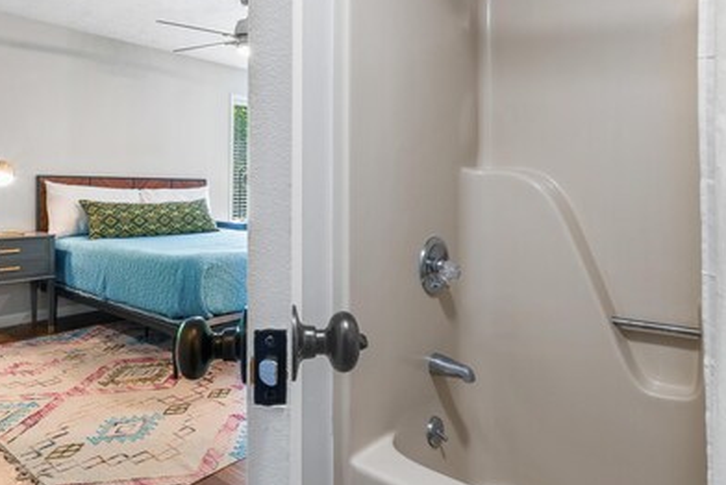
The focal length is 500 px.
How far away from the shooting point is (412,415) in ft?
4.60

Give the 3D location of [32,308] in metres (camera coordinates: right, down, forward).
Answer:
(-2.55, 0.49, 3.79)

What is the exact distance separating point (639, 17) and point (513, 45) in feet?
1.20

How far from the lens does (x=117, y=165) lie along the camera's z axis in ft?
14.0

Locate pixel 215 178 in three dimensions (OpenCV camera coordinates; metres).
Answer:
(-1.56, -0.69, 5.16)

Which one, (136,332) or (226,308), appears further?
(136,332)

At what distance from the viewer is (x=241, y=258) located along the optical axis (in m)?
3.01

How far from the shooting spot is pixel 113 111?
13.7ft

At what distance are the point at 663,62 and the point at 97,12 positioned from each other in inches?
143

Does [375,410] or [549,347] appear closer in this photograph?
[375,410]

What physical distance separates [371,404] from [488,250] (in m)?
0.65

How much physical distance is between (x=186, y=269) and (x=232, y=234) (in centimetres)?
132

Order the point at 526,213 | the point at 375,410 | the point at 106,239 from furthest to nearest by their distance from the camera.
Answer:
the point at 106,239 > the point at 526,213 > the point at 375,410

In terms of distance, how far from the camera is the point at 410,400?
1.40m

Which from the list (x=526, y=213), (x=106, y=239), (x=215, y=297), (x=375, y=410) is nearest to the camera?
(x=375, y=410)

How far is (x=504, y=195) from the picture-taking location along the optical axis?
1616 millimetres

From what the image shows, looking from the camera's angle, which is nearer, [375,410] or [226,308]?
[375,410]

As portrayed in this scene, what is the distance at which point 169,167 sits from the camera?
4.68 m

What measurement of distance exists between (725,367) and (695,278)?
2.53 feet

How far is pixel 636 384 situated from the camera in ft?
4.96

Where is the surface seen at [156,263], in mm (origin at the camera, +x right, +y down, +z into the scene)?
(-1245, 117, 2974)

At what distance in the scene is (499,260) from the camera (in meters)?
1.63

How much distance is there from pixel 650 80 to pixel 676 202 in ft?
1.19
